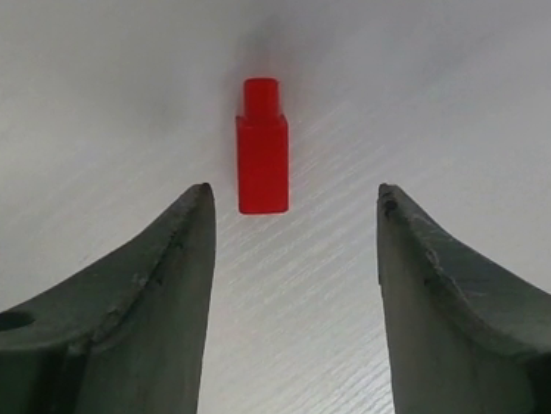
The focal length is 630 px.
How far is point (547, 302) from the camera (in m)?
0.08
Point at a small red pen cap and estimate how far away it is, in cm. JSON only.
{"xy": [261, 121], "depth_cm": 15.8}
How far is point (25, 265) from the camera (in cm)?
16.8
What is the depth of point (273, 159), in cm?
15.9
